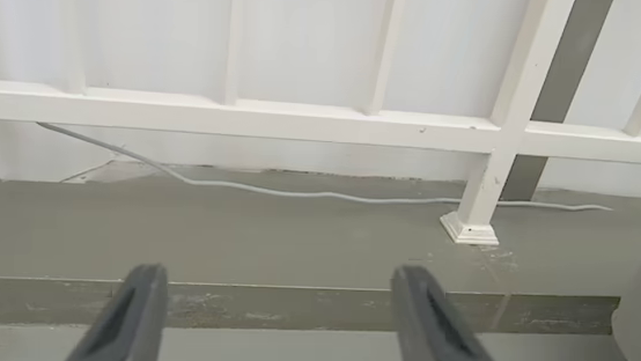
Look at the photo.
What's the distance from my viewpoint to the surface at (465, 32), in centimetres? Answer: Estimated at 100.8 centimetres.
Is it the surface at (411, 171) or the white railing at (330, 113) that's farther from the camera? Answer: I'd go with the surface at (411, 171).
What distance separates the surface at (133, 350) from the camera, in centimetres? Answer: Looks like 8.2 centimetres.
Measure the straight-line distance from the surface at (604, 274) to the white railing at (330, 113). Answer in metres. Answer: I get 0.471 metres.
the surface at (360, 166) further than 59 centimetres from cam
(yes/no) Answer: Yes
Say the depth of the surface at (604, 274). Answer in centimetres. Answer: About 85.9 centimetres from the camera.
